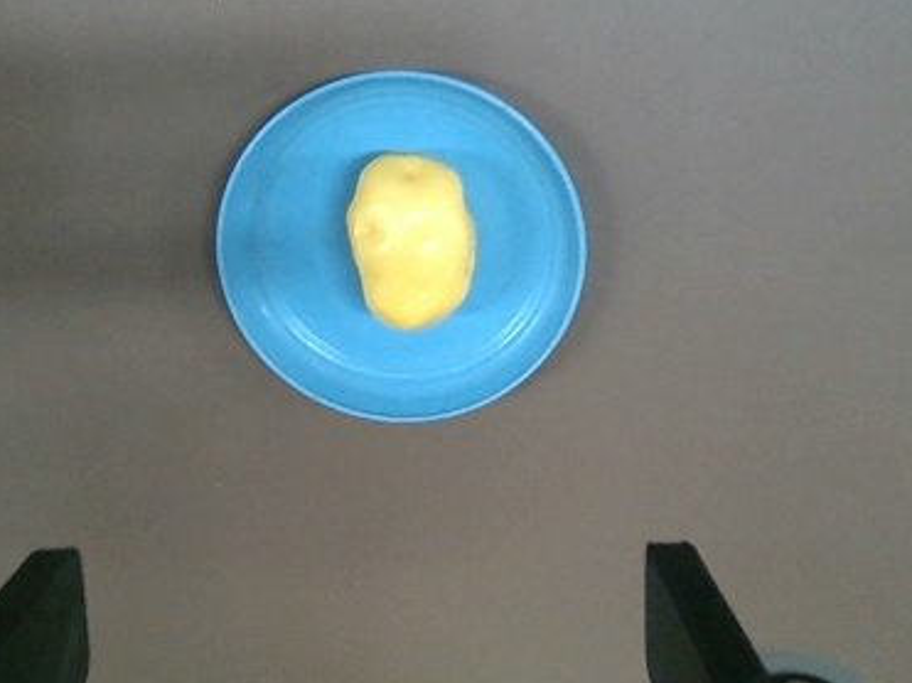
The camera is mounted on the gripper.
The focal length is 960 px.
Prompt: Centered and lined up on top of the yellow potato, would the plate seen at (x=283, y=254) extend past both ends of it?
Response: yes

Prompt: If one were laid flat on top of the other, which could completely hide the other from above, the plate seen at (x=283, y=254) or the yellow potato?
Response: the plate

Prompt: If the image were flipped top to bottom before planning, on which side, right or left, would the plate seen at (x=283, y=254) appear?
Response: left

